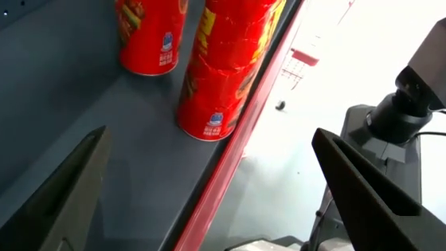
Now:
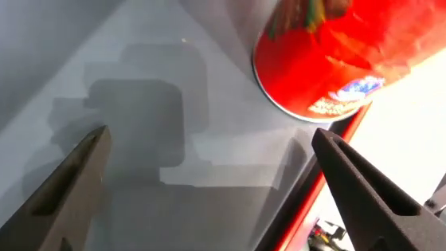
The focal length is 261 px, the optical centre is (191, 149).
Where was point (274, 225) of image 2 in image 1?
[198, 191]
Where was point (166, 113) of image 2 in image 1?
[136, 141]
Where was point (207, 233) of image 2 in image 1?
[163, 197]
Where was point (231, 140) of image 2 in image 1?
[171, 152]
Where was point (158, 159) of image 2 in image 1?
[133, 163]
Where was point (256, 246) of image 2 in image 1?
[189, 201]
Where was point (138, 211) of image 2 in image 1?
[124, 190]
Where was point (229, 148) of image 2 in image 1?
[171, 155]
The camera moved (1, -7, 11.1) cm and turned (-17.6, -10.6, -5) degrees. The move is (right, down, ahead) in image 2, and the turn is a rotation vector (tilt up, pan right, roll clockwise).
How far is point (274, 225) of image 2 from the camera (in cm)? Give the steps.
In image 1: (198, 191)
Lens distortion: small
Corrected for the turn = (198, 191) rotated by (17.6, 10.6, 5) degrees = (247, 113)
Parallax in y = 113 - 225 = -112 px
Pixels from centre = 113 - 149 = -36 px
Depth = (focal length * move down - pixels from centre * move ahead) / parallax = (261 * (-7) - (-36) * 11.1) / (-112) = (-1827 - (-399.6)) / (-112) = -1427.4 / (-112) = 12.7 cm
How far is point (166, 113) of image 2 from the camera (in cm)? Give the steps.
In image 1: (136, 141)
Lens distortion: small
Corrected for the turn = (136, 141) rotated by (17.6, 10.6, 5) degrees = (188, 55)
Parallax in y = 55 - 113 = -58 px
Pixels from centre = 55 - 149 = -94 px
Depth = (focal length * move down - pixels from centre * move ahead) / parallax = (261 * (-7) - (-94) * 11.1) / (-58) = (-1827 - (-1043.4)) / (-58) = -783.6 / (-58) = 13.5 cm
